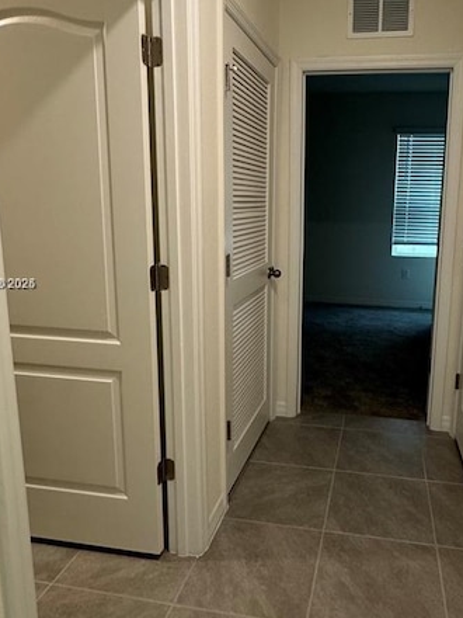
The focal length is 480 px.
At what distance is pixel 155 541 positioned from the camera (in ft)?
6.35

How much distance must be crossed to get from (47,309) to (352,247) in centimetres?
473

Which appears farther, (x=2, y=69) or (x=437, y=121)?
(x=437, y=121)

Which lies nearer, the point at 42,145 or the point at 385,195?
the point at 42,145

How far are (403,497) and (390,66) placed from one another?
7.21ft

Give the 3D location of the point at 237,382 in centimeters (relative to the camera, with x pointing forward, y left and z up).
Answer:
(232, -5, -34)

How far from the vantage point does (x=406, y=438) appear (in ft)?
8.88

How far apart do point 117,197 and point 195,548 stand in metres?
1.34

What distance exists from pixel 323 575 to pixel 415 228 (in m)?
4.71

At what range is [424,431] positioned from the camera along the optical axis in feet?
9.09

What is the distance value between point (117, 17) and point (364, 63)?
149 cm

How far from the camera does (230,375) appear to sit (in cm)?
219

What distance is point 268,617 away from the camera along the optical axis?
1.65 m

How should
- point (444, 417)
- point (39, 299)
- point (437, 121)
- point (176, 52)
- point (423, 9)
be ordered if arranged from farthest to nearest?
point (437, 121) > point (444, 417) > point (423, 9) > point (39, 299) > point (176, 52)

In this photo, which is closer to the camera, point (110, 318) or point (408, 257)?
point (110, 318)

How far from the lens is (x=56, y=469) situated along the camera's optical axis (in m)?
1.97

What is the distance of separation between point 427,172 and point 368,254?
1.22 metres

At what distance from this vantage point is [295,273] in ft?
9.31

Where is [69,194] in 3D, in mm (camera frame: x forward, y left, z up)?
(1673, 516, 387)

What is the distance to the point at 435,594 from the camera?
5.43ft

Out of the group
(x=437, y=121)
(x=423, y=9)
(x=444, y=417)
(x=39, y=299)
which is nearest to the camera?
(x=39, y=299)

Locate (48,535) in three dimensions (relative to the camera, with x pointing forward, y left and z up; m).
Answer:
(2.08, 0.69, -0.88)

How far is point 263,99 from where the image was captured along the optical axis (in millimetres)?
2364
